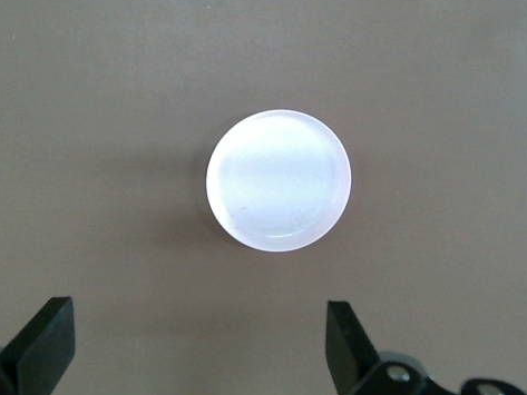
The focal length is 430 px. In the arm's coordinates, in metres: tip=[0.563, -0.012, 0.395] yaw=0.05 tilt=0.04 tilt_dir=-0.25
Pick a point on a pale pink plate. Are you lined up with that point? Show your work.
Pale pink plate: at (279, 181)
Going straight down, the gripper lands at: (210, 163)
Offset right in the image ≈ 0.088 m
Offset up in the image ≈ -0.027 m
Image right, in the arm's axes = (cos(yaw), sin(yaw)) = (cos(0.05), sin(0.05)) = (0.999, 0.050)
Image up, in the arm's axes = (-sin(yaw), cos(yaw)) = (-0.050, 0.999)
Move = offset right * image right + offset up * image up = 0.088 * (0.999, 0.050) + (-0.027) * (-0.050, 0.999) = (0.089, -0.023) m
Goal = tip + move = (0.563, -0.012) + (0.089, -0.023) = (0.652, -0.035) m
Distance to move = sqrt(0.089^2 + (-0.023)^2) = 0.092 m
Lined up (within 0.02 m)? 0.092 >= 0.02, so no
